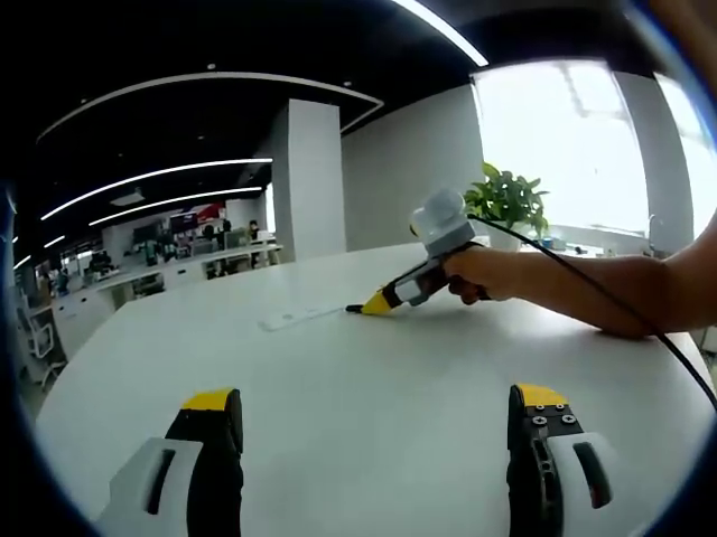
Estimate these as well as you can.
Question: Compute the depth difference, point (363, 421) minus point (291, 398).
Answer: -2.4 cm

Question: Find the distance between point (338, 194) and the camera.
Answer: 254.2 cm

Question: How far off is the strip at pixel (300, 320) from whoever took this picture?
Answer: 33.9 cm

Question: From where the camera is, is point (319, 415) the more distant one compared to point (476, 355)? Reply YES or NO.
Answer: NO

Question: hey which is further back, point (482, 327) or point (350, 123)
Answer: point (350, 123)

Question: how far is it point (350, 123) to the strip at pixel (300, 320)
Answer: 330.3 cm

